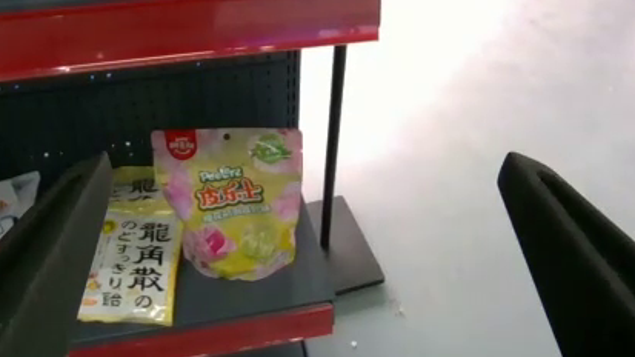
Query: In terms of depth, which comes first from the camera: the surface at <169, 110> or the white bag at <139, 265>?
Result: the white bag at <139, 265>
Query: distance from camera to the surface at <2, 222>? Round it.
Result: 25 inches
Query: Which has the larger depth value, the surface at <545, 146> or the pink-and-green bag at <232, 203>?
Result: the surface at <545, 146>
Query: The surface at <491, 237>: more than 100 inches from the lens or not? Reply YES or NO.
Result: NO
